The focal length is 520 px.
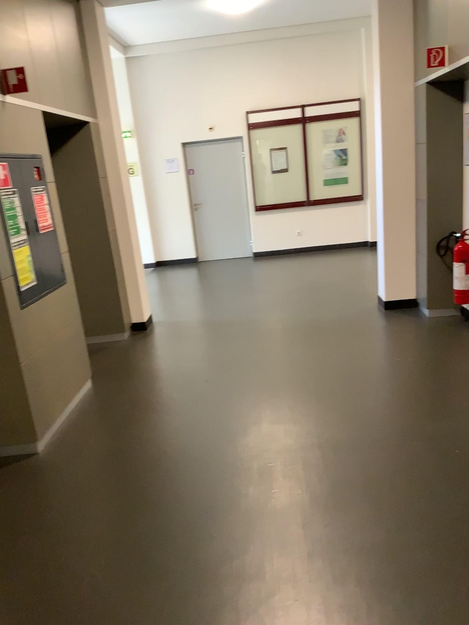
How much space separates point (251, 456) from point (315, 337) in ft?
6.57

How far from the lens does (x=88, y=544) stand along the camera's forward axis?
7.64ft

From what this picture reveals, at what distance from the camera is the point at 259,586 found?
2.01 meters

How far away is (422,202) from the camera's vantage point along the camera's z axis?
4648 millimetres

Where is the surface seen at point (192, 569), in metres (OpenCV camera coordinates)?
(-0.17, 1.08, 2.12)

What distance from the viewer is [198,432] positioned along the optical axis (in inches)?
126

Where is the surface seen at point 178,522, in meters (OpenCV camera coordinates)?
(-0.25, 1.00, 2.40)

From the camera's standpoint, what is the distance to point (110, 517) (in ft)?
8.18

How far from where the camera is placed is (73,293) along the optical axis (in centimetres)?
405

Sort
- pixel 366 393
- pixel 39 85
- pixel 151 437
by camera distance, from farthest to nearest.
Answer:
pixel 39 85, pixel 366 393, pixel 151 437

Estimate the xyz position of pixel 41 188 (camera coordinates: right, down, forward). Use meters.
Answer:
(-1.29, -0.79, 3.50)

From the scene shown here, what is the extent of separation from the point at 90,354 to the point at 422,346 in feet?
9.57

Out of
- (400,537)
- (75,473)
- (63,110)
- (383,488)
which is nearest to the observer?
(400,537)

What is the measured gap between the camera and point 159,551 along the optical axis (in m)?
2.23

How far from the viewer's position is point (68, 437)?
332 cm

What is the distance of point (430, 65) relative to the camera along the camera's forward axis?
3928 millimetres

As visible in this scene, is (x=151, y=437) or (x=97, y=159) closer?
(x=151, y=437)

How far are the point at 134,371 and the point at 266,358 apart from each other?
1105 mm

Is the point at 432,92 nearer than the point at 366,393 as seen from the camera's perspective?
No

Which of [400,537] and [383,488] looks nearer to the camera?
[400,537]

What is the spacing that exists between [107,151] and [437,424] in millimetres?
3676

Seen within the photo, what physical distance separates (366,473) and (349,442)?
319 millimetres

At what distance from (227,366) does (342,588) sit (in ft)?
7.90
